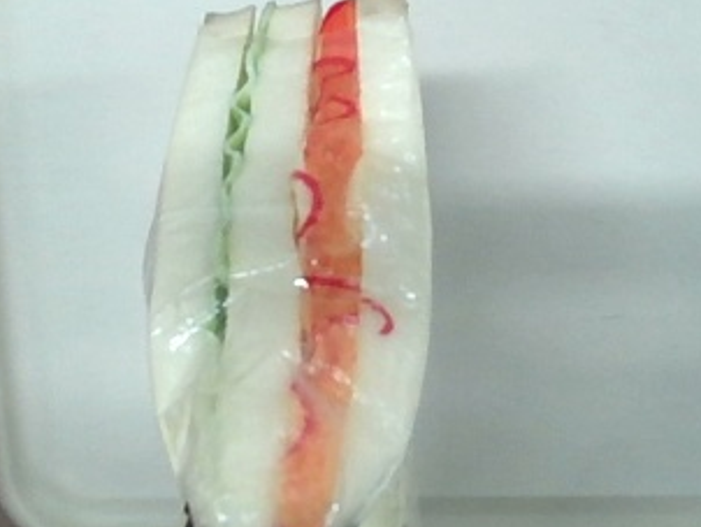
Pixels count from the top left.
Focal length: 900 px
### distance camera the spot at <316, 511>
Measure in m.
0.132 m

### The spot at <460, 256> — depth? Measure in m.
0.330 m

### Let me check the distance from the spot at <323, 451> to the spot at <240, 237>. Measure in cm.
4.0 cm

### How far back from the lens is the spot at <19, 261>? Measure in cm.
33.8 cm

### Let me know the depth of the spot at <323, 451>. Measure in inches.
5.3 in

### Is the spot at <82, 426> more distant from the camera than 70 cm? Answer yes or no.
no

